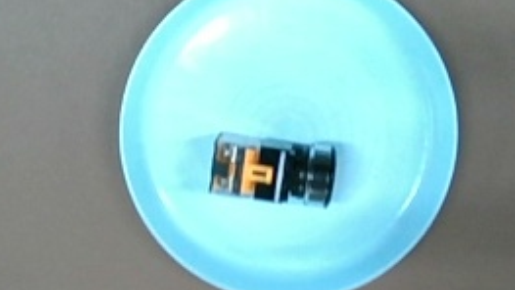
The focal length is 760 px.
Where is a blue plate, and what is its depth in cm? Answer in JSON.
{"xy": [280, 51], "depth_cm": 41.7}
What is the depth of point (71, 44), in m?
0.425
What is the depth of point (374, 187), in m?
0.437
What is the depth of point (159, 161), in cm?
43.6
